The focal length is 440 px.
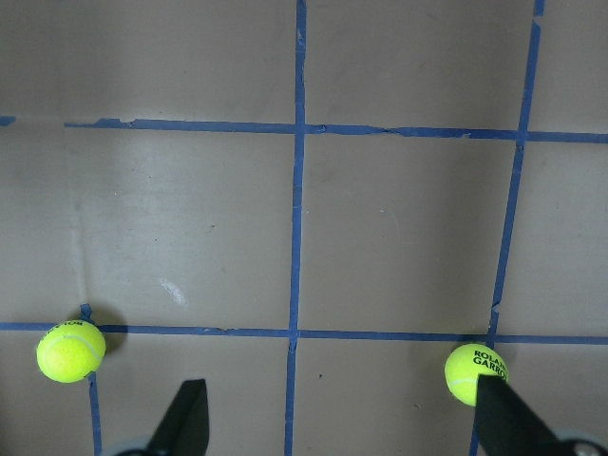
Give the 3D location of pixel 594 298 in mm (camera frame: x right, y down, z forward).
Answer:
(336, 87, 517)

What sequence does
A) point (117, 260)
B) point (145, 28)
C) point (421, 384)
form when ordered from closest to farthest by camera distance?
point (145, 28)
point (117, 260)
point (421, 384)

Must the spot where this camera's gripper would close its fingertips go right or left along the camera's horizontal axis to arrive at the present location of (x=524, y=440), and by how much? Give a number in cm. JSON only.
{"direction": "right", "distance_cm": 4.5}

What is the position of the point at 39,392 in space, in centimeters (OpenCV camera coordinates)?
(-33.7, 20.9, 54.3)

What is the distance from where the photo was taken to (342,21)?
44.1cm

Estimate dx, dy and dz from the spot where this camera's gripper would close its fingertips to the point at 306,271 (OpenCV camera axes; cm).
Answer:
(-1.5, -0.7, 34.6)

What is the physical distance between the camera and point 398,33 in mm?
444

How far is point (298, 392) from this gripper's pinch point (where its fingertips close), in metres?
0.414

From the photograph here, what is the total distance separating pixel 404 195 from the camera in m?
0.485

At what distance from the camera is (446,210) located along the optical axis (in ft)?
1.605

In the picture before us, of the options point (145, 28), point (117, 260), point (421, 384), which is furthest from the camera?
point (421, 384)

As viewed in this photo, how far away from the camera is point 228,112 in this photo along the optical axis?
1.516ft

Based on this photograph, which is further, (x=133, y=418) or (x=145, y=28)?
(x=133, y=418)

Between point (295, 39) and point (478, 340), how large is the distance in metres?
0.401

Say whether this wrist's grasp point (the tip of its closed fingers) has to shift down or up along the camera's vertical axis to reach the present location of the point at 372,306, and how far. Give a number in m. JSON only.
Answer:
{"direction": "down", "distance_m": 0.036}

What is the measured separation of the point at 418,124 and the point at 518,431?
0.390 metres

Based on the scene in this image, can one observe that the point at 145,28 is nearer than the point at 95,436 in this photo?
Yes

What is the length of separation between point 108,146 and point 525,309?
0.508m

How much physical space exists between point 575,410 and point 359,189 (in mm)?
401

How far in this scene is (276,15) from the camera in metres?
0.439

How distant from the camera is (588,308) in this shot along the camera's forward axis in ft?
1.705

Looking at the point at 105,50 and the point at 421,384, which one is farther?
the point at 421,384

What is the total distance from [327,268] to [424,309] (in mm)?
126

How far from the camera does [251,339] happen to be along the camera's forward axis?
527mm

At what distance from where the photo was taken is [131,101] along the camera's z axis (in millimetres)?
459

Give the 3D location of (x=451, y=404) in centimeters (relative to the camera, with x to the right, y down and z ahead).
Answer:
(17.8, 22.5, 55.0)

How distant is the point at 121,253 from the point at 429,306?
0.362m
